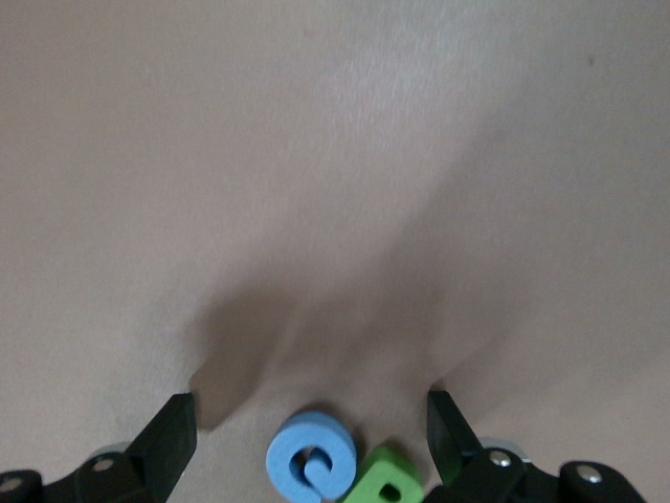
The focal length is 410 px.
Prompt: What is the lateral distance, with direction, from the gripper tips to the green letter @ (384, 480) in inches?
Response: right by 1.1 inches

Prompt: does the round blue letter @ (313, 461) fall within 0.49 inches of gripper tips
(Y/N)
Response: N

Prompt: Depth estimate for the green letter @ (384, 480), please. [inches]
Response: about 5.7 inches

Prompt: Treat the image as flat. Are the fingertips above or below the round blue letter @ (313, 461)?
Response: above

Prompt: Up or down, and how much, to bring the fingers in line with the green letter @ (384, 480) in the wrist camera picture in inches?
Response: down by 0.8 inches

